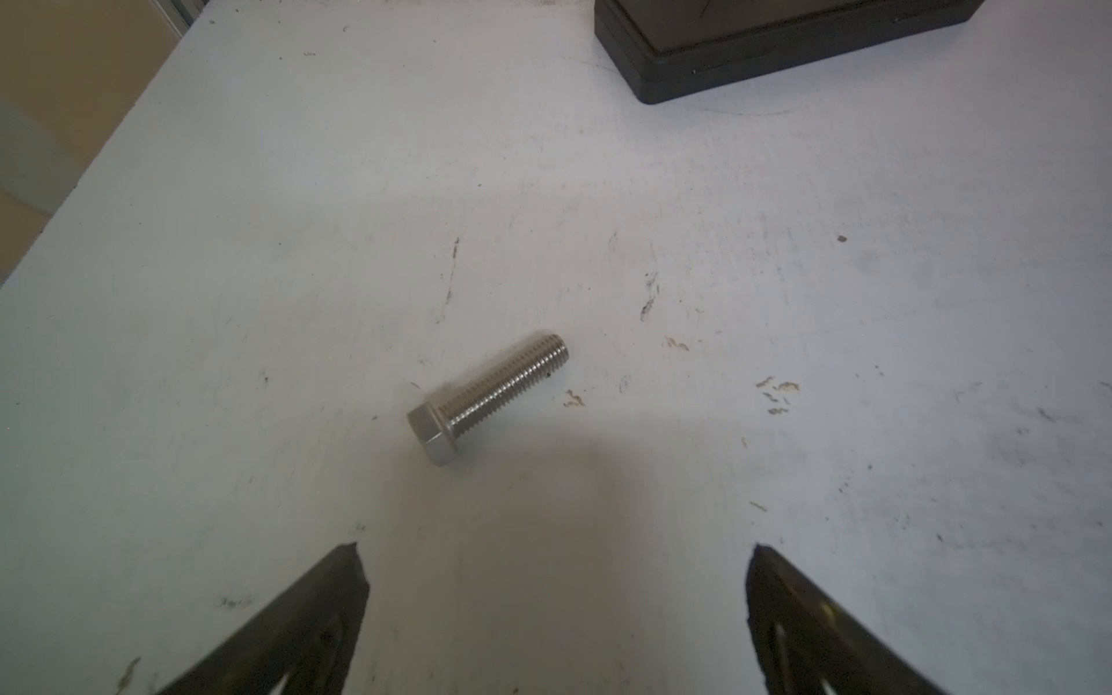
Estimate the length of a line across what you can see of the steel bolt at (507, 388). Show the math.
Real size ≈ 6.4 cm
Edges: (421, 442), (567, 351)
Size in pixels = sqrt((567 - 421)^2 + (442 - 351)^2) = 172 px
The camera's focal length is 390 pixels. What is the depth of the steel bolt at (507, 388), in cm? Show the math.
Depth = focal length * real size / size in pixels = 390 * 6.4 / 172 = 14.5 cm
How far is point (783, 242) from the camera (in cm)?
19.1
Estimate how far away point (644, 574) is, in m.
0.13
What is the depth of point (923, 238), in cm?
18.9
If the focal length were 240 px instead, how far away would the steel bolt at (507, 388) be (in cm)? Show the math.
Depth = focal length * real size / size in pixels = 240 * 6.4 / 172 = 8.9 cm
